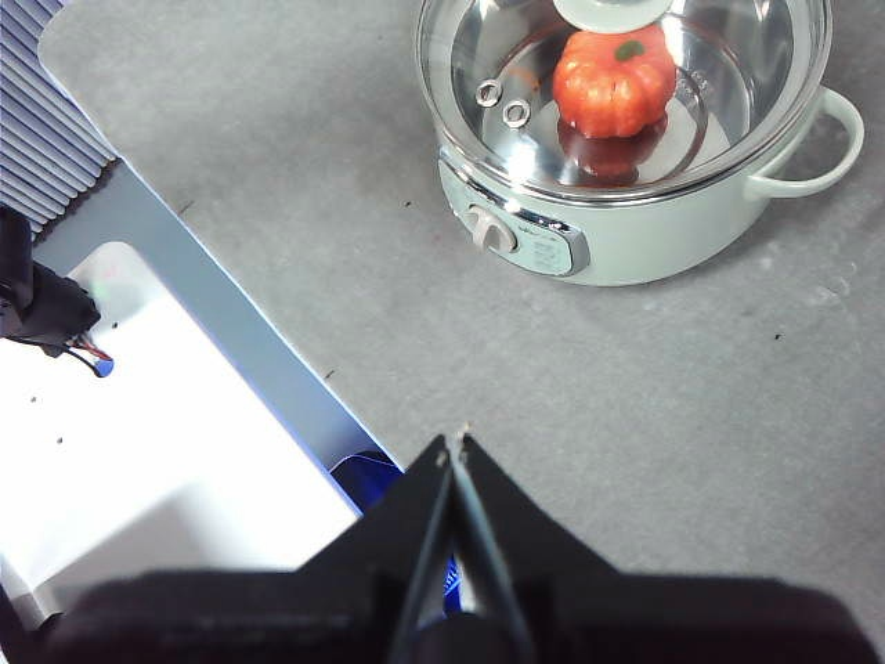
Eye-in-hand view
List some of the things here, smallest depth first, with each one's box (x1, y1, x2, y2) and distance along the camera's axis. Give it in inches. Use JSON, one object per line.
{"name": "light green electric pot", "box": [416, 0, 864, 285], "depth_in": 14.1}
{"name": "red pumpkin", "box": [553, 25, 676, 138], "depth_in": 16.1}
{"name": "glass lid", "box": [416, 0, 831, 203], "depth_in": 19.6}
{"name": "blue plastic object", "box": [95, 360, 115, 378], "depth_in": 21.1}

